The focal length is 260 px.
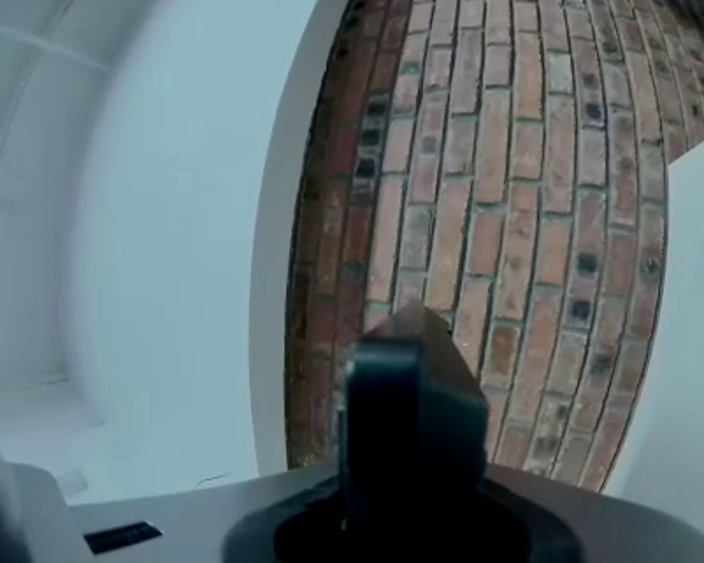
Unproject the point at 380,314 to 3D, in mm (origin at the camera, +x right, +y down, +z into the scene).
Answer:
(53, 64, 510)

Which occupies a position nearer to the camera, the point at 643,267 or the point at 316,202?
the point at 643,267

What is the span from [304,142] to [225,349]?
1.386 feet

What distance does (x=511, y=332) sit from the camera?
39.7 centimetres

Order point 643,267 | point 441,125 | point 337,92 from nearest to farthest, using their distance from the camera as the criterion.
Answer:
point 643,267, point 441,125, point 337,92

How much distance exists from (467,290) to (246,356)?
1.326 ft

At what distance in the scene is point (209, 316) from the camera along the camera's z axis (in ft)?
1.620

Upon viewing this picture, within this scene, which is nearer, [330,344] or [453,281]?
[453,281]

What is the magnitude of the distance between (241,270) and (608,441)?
737 mm

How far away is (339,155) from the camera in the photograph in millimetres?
568

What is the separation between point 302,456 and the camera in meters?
0.584

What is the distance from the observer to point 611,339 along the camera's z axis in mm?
313

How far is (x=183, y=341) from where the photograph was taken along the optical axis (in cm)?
52.9

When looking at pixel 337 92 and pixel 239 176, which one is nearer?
pixel 239 176

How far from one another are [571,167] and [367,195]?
38.6 centimetres

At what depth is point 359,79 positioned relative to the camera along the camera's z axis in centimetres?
56.3

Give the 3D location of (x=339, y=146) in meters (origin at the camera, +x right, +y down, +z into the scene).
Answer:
(-0.033, -0.294, 0.570)

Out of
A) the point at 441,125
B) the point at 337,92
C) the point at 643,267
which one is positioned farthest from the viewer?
the point at 337,92

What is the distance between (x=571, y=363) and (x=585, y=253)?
0.642 ft

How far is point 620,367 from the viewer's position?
29.9 centimetres

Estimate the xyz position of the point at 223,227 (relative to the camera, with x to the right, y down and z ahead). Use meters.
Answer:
(-0.234, -0.102, 0.484)

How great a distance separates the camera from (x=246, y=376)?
1.475 feet

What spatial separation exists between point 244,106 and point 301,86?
11.2cm
